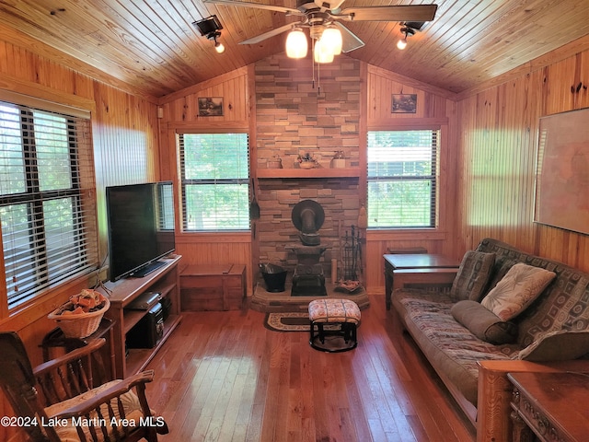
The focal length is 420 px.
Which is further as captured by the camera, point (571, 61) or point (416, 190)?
point (416, 190)

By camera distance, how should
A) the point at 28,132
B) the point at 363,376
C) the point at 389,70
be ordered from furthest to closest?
the point at 389,70 > the point at 363,376 > the point at 28,132

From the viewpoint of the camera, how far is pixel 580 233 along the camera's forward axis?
279 cm

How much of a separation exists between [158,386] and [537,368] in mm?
2488

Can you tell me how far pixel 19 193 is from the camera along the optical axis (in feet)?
8.14

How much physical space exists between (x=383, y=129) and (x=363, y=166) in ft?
1.63

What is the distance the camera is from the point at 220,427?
2576 millimetres

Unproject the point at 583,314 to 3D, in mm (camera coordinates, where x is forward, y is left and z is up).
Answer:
(2406, -1660, -536)

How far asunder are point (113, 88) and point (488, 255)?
11.7ft

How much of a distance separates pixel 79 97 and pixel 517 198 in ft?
11.9

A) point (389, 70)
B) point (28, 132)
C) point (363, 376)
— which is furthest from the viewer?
point (389, 70)

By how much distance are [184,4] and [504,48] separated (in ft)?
7.87

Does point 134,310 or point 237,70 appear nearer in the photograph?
point 134,310

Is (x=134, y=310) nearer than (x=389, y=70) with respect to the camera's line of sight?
Yes

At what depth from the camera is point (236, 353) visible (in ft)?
12.0

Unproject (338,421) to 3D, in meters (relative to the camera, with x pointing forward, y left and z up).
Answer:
(2.63, -0.27, -1.26)

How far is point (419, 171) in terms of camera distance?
17.0 ft

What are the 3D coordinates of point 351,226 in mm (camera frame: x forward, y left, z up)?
(5184, -699, -74)

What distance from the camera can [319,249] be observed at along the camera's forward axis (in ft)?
16.0

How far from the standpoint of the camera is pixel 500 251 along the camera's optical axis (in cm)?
356

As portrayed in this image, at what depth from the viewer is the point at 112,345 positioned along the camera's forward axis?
290cm

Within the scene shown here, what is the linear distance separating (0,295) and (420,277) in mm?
3347

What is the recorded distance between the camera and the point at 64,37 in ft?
8.86
